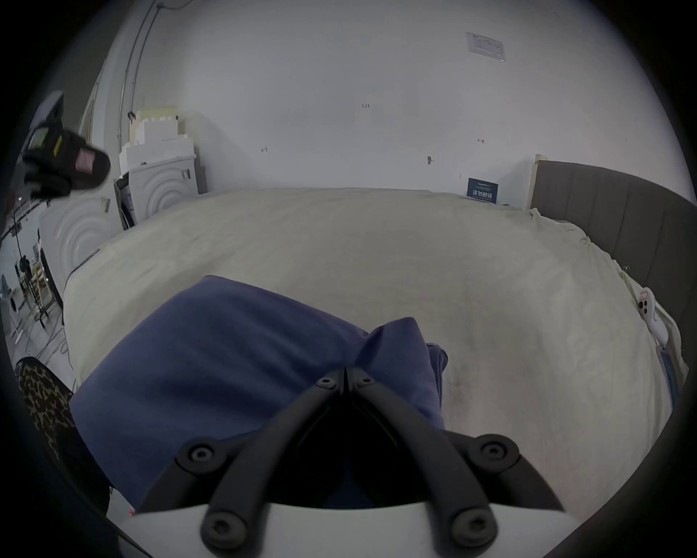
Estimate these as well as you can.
Q1. I'd like the distance from the camera to point <382, 205>. Roughly is fine. Reply in plain English.
A1. It's roughly 54cm from the lens.

Q2. is point <179, 226> behind point <229, 150> depth-wise
A2. no

Q3. Depth of point <177, 210> from the viewer? Roughly is fine. Reply in plain English.
A3. Roughly 73cm from the viewpoint.

Q4. From the camera's point of view, is point <339, 157> or point <454, 381> farther away? Reply in plain English.
A4. Point <339, 157> is the more distant one.

Q5. From where this photo was taken, how far away is point <287, 360>? Roughly is fine. Reply in plain English.
A5. Roughly 12cm from the viewpoint.

Q6. What's the distance between point <382, 205> and point <287, 360>? Roughly is fine. Reply in plain English.
A6. It's about 51cm.

